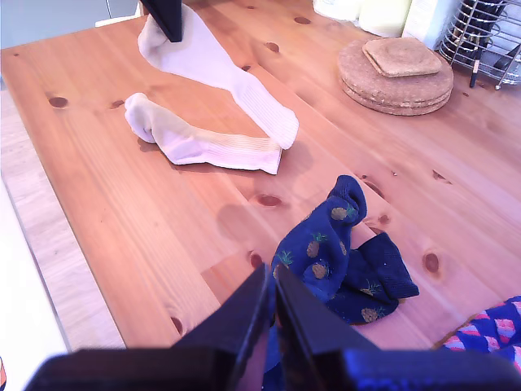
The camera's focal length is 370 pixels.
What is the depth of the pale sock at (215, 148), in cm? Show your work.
True size ≈ 19.4 cm
Edges: (126, 117), (277, 170)
Apparent size = sqrt((277 - 126)^2 + (170 - 117)^2) = 160 px
Depth = focal length * true size / apparent size = 370 * 19.4 / 160 = 44.9 cm
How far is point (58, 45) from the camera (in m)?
0.649
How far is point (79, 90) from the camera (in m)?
0.564
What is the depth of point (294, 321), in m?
0.091
